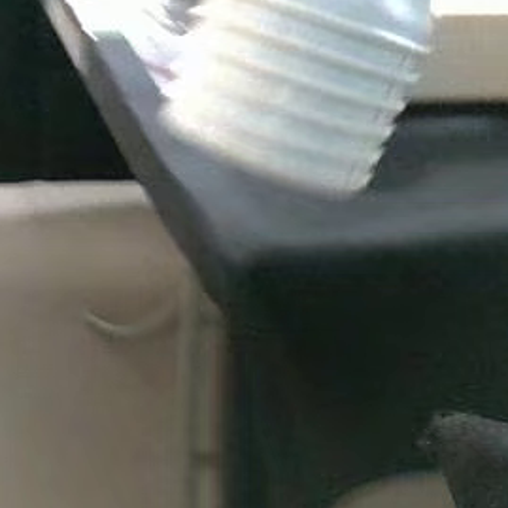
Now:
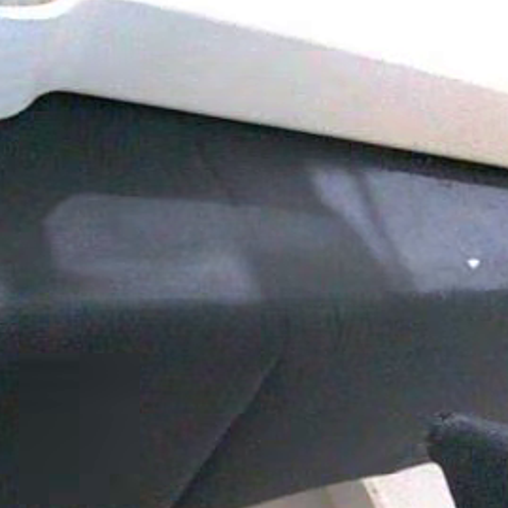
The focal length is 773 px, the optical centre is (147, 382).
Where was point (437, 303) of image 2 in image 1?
out of view
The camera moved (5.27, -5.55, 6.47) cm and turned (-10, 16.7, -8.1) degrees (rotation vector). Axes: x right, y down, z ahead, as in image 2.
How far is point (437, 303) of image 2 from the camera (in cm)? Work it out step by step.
Match in image 1: out of view, so can't triangulate
Depth by eye: about 29.0 cm
